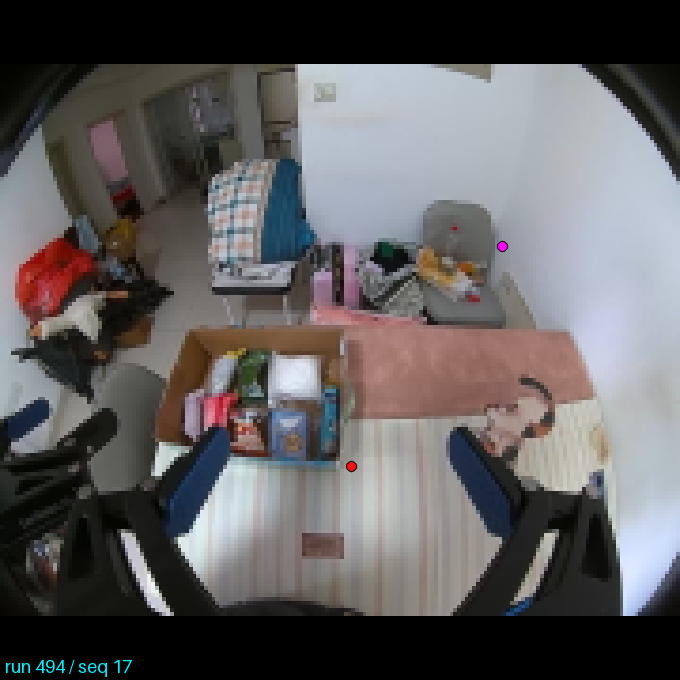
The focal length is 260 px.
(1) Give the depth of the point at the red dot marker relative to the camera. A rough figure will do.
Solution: 0.45 m
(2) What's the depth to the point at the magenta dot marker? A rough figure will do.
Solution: 1.04 m
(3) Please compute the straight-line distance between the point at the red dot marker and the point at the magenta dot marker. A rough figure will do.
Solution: 1.24 m
